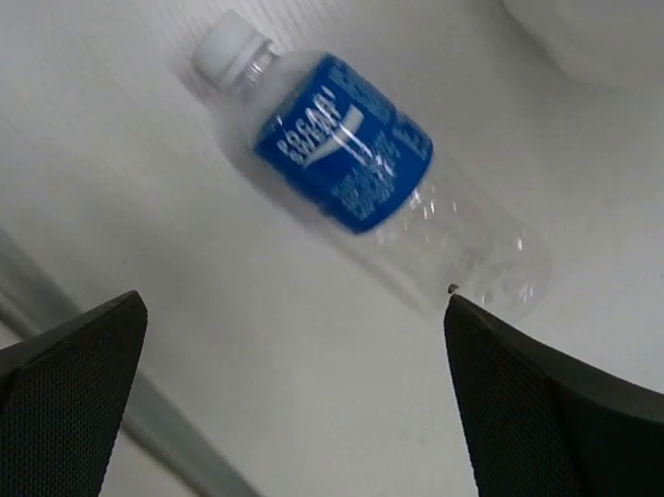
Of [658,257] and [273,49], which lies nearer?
[273,49]

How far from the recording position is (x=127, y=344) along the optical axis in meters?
0.136

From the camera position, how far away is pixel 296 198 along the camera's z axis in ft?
0.954

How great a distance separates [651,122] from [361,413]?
261 mm

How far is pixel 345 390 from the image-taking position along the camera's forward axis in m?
0.334

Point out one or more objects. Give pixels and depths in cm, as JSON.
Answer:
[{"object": "counter", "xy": [48, 80], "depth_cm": 24.6}]

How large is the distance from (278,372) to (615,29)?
250 millimetres

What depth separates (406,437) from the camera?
356mm

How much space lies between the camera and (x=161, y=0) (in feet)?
0.813

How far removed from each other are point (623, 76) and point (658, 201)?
13.3 cm

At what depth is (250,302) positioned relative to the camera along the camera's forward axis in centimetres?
30.2

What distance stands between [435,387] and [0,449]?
300 millimetres

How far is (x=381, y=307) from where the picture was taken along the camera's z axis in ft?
1.059

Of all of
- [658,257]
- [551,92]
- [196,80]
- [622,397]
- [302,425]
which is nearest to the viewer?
[622,397]

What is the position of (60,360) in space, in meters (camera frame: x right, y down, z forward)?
(-0.054, 0.022, 0.101)

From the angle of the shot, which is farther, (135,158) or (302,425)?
(302,425)

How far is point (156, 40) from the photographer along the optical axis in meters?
0.252

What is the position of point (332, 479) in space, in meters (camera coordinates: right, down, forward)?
(0.000, 0.156, 0.351)
